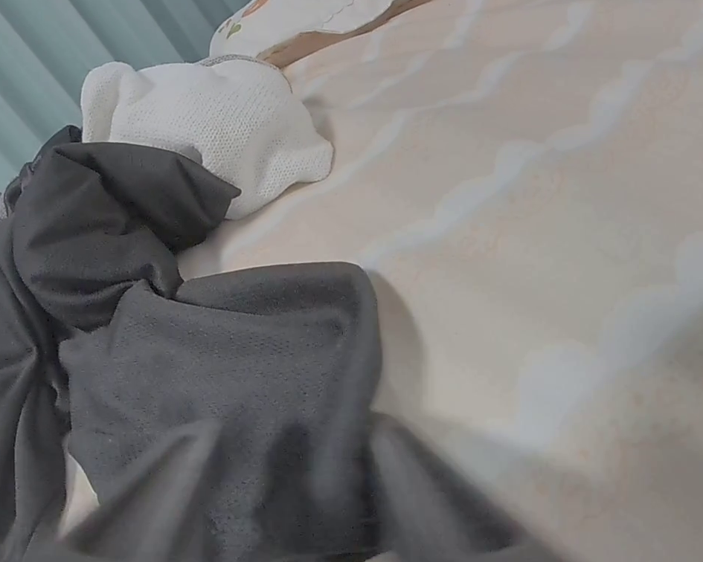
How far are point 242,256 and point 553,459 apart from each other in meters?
0.16

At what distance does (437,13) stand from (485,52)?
136mm

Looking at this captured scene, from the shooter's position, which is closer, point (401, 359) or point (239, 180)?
point (401, 359)

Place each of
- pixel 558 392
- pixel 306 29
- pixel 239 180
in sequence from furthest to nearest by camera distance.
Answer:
pixel 306 29 > pixel 239 180 > pixel 558 392

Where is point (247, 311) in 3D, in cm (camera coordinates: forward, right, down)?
(16.1, -4.4, 1.3)

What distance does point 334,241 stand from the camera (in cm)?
16.9

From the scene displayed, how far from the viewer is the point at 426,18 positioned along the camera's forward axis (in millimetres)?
318

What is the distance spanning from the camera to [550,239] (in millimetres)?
119

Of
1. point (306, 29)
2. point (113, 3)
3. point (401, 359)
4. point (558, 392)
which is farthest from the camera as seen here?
point (113, 3)

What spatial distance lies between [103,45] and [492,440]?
1477 mm

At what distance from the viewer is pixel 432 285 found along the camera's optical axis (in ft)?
0.43

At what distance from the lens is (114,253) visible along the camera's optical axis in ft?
0.52

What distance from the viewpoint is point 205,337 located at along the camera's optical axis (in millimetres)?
152

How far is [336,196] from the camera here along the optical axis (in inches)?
7.62

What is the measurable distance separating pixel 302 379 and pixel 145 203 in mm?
119

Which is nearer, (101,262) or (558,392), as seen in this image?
(558,392)

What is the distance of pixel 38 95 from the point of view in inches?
37.66

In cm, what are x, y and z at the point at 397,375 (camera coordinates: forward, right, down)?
(11.6, 1.4, 2.8)

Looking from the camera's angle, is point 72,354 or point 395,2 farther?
point 395,2

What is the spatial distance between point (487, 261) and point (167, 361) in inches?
5.17

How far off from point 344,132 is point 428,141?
68 millimetres

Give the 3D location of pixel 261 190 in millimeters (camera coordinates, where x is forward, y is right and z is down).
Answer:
(215, -52, -52)

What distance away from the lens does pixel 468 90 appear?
0.20m
